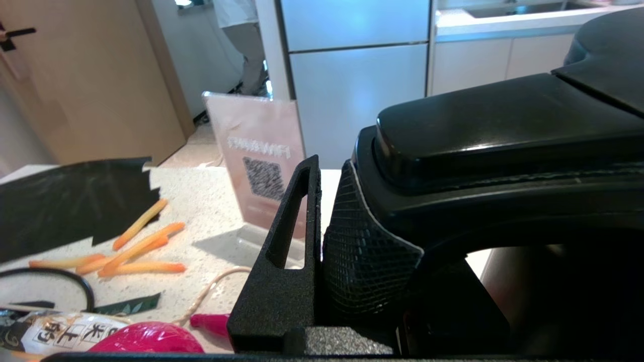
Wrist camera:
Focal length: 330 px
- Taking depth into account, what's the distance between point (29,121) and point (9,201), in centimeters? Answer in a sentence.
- Point (9,201) lies at a distance from point (29,121) of about 155.0 cm.
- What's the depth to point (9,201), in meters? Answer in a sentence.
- The estimated depth of point (9,201) from the camera is 0.481 m.
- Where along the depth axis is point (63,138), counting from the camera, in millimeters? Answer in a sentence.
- Point (63,138) sits 1776 mm from the camera.
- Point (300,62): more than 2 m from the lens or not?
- no
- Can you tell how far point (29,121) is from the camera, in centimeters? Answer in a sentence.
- The estimated depth of point (29,121) from the camera is 161.0 cm.
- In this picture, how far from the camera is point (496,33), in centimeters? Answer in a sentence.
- The distance between the lens and point (496,33) is 133.3 cm.
